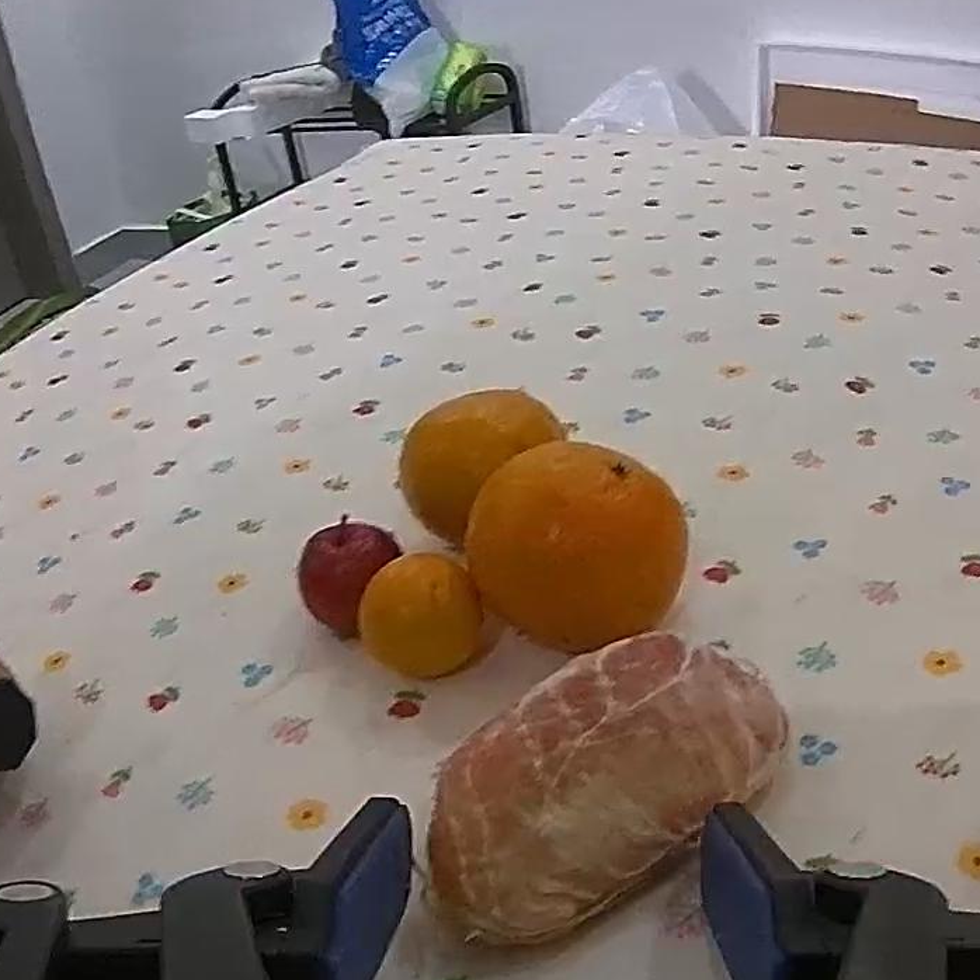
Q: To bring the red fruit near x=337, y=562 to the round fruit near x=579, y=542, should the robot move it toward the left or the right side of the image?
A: Right
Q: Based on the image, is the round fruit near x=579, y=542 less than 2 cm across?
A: No
